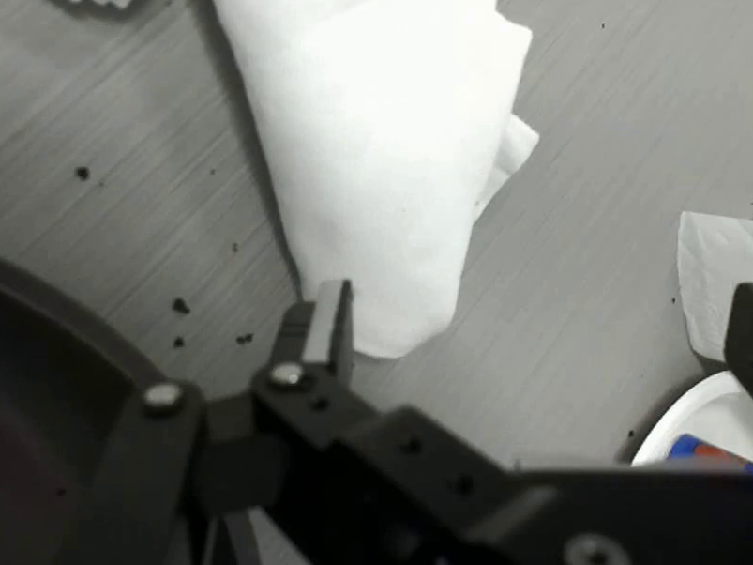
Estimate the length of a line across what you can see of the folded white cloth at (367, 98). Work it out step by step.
Physical size ≈ 10.1 cm
Edges: (257, 133), (528, 48)
Size in the image = √((528 − 257)² + (133 − 48)²) = 284 px
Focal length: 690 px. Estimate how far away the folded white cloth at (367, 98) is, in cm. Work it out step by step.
Depth = focal length × physical size / size in the image = 690 × 10.1 / 284 = 24.5 cm
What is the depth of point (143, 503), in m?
0.09
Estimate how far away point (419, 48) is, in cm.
22.7
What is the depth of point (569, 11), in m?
0.34
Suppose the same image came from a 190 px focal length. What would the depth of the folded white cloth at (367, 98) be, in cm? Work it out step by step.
Depth = focal length × physical size / size in the image = 190 × 10.1 / 284 = 6.8 cm
